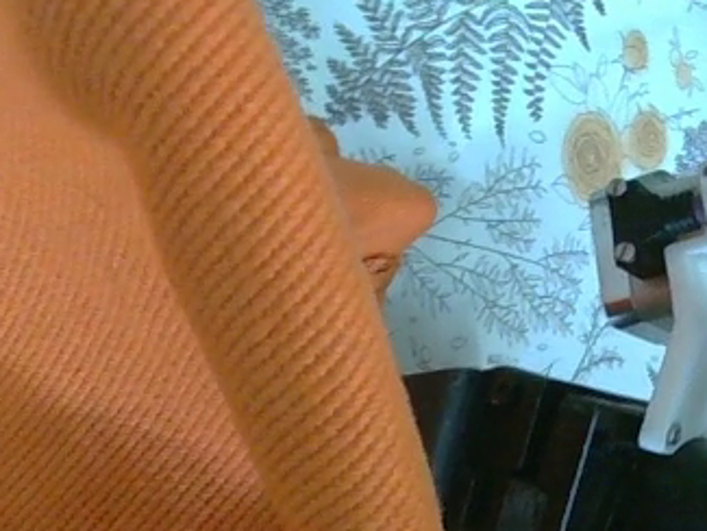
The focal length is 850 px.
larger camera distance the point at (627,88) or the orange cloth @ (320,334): the point at (627,88)
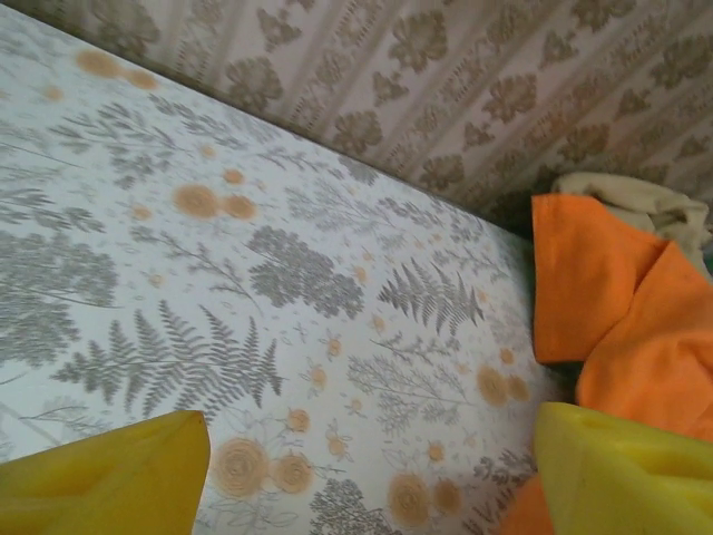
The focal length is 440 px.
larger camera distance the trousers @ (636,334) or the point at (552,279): the point at (552,279)
